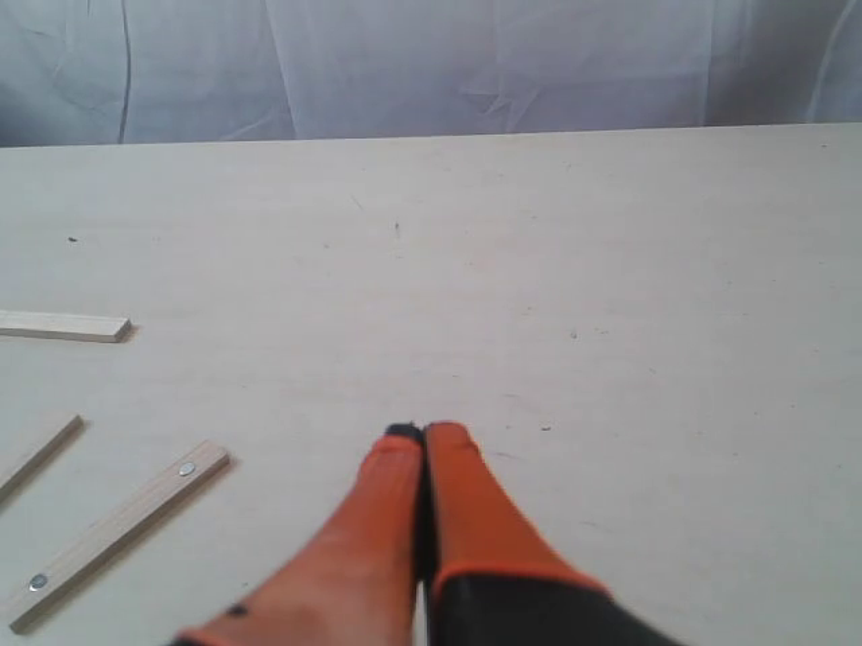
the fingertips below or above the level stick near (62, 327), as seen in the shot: below
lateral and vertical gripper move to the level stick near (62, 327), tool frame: 23.5 cm left; 10.0 cm down
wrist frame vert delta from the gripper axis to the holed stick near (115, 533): 14.1 cm down
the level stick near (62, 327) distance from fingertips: 39.8 cm
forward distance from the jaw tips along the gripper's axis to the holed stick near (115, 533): 15.5 cm
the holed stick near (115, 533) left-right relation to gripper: left
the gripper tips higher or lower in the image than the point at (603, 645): higher
